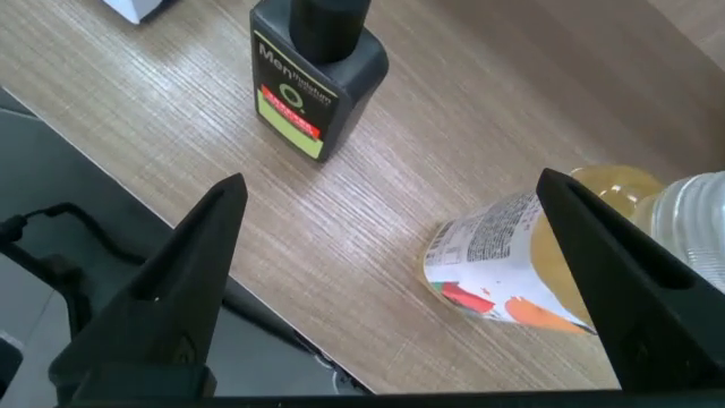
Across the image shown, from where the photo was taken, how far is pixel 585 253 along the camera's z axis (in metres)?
0.10

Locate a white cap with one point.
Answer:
(693, 230)

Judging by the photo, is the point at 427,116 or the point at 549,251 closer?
the point at 549,251

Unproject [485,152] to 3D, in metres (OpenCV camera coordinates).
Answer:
(0.101, -0.041, 0.302)

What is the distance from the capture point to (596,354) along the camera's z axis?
0.934 feet

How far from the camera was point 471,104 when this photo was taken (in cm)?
30.7

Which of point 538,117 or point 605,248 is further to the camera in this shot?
point 538,117

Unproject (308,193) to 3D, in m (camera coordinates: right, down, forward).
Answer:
(-0.037, -0.007, 0.260)

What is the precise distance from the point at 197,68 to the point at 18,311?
65.8cm

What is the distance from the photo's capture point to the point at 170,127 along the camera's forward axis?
244 millimetres

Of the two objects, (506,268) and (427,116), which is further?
(427,116)

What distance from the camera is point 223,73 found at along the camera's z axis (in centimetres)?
26.0

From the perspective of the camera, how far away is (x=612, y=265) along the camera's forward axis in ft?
0.28

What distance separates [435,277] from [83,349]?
0.681 ft

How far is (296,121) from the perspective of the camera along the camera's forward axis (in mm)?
223

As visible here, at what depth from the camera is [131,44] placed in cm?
24.8

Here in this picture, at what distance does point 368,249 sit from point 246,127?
12.1 centimetres

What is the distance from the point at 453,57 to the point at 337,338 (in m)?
0.24
